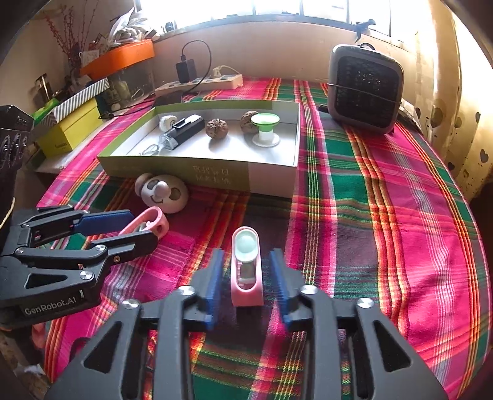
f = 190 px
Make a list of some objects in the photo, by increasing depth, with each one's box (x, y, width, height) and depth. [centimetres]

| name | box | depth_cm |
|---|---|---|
| green and white box | [98, 100, 202, 98] | 14.6 |
| white panda figurine | [135, 173, 54, 41] | 15.5 |
| gray portable heater | [328, 45, 76, 89] | 18.7 |
| walnut | [205, 119, 24, 20] | 21.6 |
| walnut | [240, 111, 19, 23] | 22.0 |
| black power adapter | [176, 54, 21, 29] | 39.4 |

